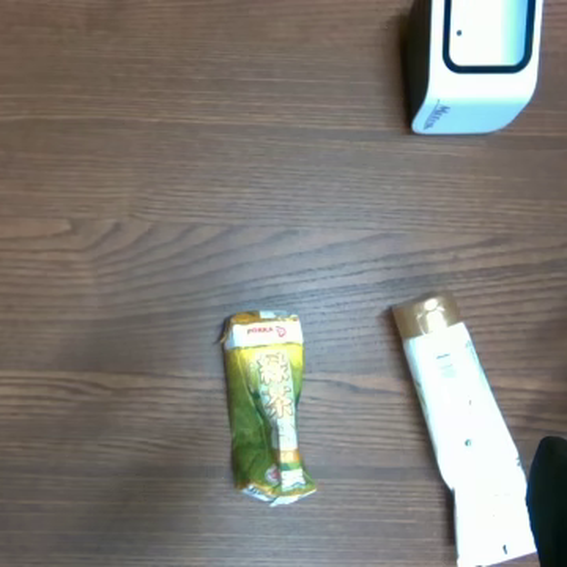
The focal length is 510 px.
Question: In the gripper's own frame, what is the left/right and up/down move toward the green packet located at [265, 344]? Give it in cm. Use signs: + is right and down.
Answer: (1.0, 12.9)

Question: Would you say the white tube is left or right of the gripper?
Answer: right

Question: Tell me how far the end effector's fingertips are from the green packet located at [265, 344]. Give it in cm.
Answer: 27.6

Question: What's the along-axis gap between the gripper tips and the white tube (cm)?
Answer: 21.9

